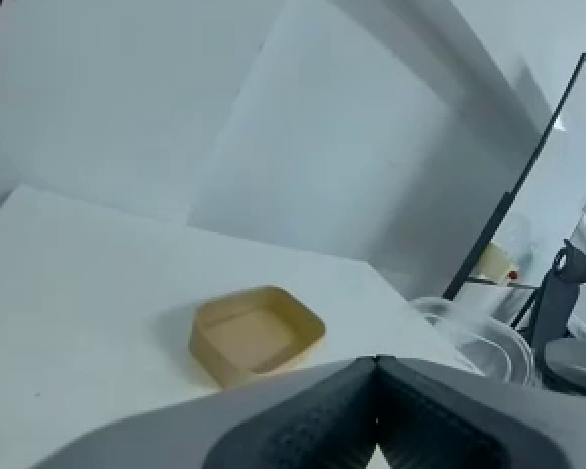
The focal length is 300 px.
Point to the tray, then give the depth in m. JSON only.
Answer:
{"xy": [253, 334], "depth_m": 0.396}

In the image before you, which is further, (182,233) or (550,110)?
(550,110)

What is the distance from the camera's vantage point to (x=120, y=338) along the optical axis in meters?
0.304

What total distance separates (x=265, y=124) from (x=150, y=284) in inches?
18.51

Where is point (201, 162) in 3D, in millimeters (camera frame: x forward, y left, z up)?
(534, 164, 123)

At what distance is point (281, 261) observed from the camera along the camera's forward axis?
0.628m

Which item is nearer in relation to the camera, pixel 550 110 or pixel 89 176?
pixel 89 176

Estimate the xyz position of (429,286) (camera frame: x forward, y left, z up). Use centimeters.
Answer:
(138.7, -65.9, -26.5)

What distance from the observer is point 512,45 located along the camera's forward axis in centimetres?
67.4

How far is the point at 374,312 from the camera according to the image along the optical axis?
600 millimetres

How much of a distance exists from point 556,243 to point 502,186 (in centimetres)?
46.1

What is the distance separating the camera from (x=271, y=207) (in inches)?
32.98

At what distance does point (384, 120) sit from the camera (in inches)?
32.76

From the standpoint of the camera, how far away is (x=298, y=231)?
0.912 m

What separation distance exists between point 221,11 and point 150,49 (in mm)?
123

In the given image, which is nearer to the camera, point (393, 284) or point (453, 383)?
point (453, 383)

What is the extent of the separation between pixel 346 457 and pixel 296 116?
741 millimetres

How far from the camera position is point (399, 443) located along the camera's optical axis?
91 millimetres
